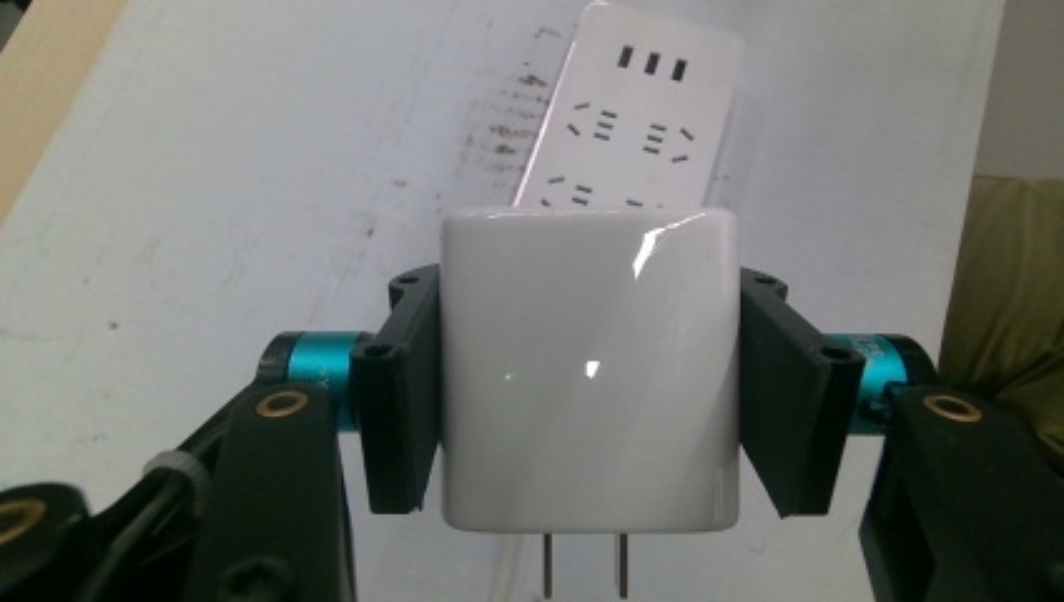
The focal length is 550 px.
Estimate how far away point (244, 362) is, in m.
0.285
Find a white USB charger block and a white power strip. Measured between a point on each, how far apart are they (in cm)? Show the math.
White USB charger block: pixel (588, 294), depth: about 8.8 cm
White power strip: pixel (636, 116), depth: about 27.0 cm
Difference in the image plane: about 10.0 cm
Depth difference = 27.0 - 8.8 = 18.2 cm
Total distance = sqrt(difference in the image plane^2 + depth difference^2) = sqrt(10.0^2 + 18.2^2) = 20.8 cm
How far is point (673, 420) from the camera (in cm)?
8.7
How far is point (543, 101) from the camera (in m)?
0.307
